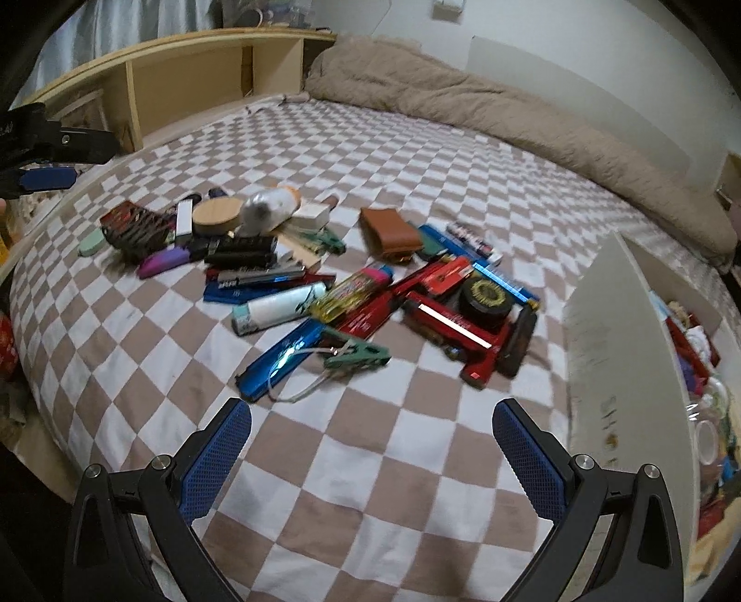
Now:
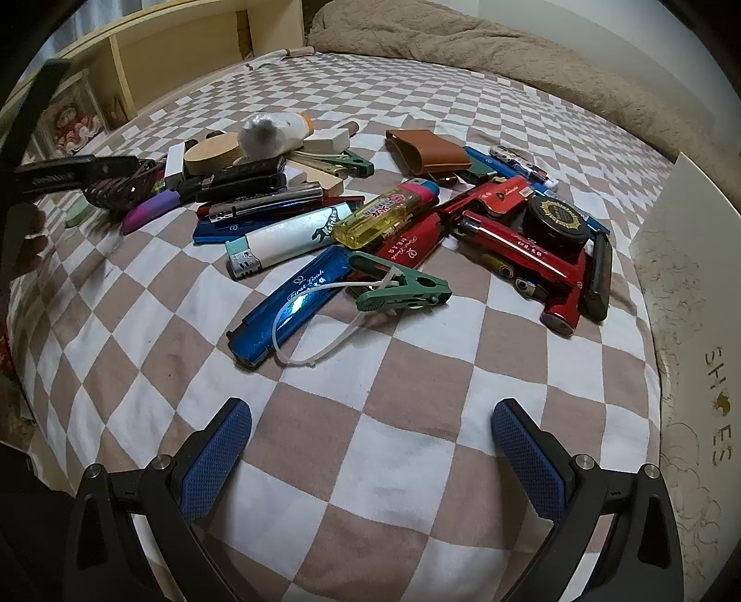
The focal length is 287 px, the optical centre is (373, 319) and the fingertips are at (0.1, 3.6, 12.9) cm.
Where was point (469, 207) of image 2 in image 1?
[414, 288]
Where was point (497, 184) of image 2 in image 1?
[442, 265]
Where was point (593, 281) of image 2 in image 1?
[508, 346]
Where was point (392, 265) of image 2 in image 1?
[349, 338]
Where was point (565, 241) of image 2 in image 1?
[488, 315]
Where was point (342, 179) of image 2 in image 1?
[321, 257]
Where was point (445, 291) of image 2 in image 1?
[385, 356]
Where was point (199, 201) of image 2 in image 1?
[207, 262]
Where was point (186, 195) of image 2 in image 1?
[195, 255]
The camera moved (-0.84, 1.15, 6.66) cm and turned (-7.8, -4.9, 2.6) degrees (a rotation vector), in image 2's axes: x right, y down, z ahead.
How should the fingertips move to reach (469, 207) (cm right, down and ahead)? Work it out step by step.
In image 1: (414, 288)
Lens distortion: too large to triangulate
Estimated depth ≈ 17.5 cm
Right of the camera ≈ 6.5 cm
Down from the camera ≈ -7.5 cm
Offset = (right, down, depth) - fingertips = (6.5, -7.5, 17.5) - (0.1, 3.6, 12.9) = (6.4, -11.1, 4.6) cm
Between the fingers? no
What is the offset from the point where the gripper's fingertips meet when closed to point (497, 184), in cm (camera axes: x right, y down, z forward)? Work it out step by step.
In image 1: (442, 265)
Lens distortion: too large to triangulate
Estimated depth ≈ 19.3 cm
Right of the camera ≈ 9.8 cm
Down from the camera ≈ -10.6 cm
Offset = (right, down, depth) - fingertips = (9.8, -10.6, 19.3) - (0.1, 3.6, 12.9) = (9.7, -14.2, 6.4) cm
Between the fingers? no
